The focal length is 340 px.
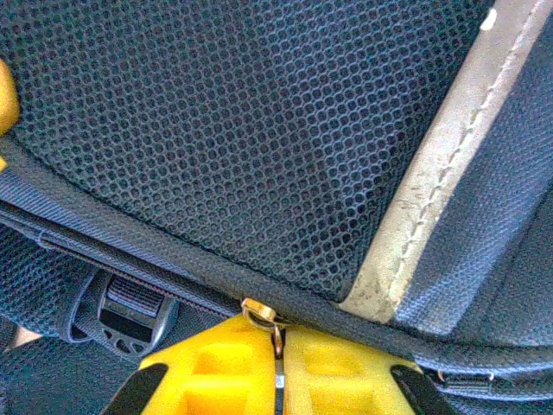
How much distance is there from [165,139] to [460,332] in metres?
0.074

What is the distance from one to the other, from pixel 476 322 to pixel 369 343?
0.078 feet

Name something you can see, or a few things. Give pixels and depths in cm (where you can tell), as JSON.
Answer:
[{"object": "mesh panel", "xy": [225, 130]}, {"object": "plastic buckle", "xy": [130, 307], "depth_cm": 14.4}]

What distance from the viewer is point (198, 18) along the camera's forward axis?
72mm

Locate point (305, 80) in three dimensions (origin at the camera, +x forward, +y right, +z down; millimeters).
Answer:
(70, 6, -26)

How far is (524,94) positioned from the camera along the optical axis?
2.45 inches

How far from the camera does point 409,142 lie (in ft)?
0.222

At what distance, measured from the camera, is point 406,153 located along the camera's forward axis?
0.221 ft

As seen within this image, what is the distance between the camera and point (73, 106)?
0.240 ft

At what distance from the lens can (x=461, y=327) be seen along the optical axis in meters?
0.070

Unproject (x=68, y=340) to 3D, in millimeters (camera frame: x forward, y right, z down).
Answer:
(150, -92, 59)

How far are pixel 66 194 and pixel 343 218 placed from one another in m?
0.058

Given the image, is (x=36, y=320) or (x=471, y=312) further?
(x=36, y=320)

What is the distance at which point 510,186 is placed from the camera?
0.222ft

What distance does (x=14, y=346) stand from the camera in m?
0.190

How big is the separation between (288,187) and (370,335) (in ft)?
0.111

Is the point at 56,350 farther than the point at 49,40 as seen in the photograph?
Yes

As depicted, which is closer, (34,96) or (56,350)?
(34,96)
